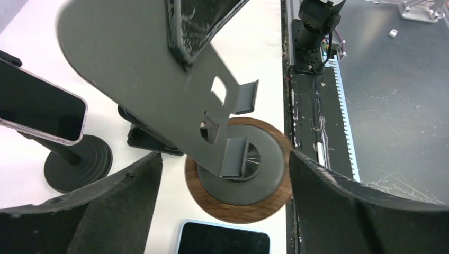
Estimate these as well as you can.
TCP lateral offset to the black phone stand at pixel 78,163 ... 26.4 centimeters left
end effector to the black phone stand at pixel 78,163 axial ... 12.9 centimeters
